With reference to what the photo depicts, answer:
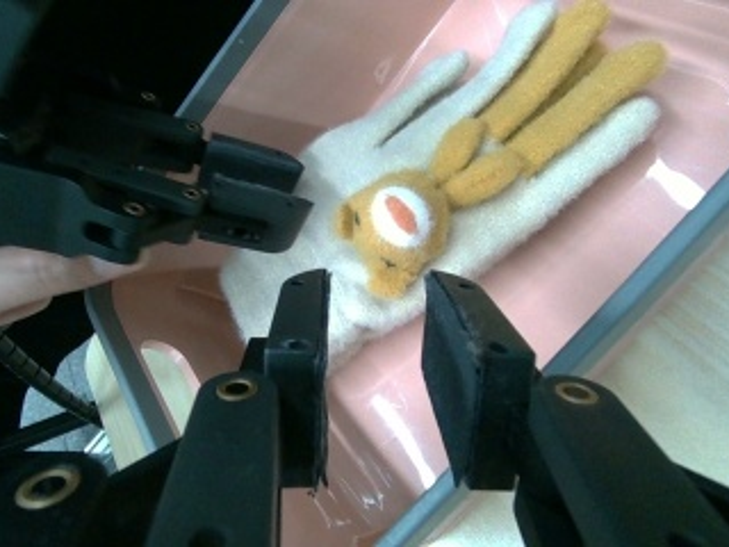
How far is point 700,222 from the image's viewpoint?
0.106 meters

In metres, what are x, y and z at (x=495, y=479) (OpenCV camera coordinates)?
(0.021, 0.033, 0.080)

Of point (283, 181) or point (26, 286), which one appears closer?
point (26, 286)

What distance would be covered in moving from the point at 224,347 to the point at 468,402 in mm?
193

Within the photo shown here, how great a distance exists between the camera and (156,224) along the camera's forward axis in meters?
0.155

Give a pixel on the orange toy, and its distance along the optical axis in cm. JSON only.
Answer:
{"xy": [404, 233], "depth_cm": 17.8}

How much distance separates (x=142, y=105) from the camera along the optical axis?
191mm

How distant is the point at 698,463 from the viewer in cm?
16.7

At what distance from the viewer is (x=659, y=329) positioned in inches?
7.21

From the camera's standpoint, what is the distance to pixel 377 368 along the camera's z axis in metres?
0.231

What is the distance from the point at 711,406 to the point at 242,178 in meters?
0.187

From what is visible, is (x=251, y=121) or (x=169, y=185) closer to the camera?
(x=169, y=185)

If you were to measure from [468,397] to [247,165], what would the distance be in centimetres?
15.2

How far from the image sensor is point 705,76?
197 millimetres

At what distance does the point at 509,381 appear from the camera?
0.249 feet

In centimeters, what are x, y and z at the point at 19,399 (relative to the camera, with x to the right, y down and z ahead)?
(-85.6, 31.4, 116.0)

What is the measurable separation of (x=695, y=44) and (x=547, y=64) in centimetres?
5.7

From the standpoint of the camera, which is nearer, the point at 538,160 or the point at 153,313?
the point at 538,160
